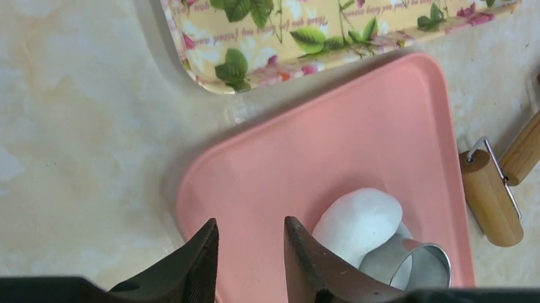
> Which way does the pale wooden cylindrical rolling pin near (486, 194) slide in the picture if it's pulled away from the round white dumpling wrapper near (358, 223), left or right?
Right.
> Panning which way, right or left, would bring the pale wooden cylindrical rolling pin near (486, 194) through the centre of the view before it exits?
Right.
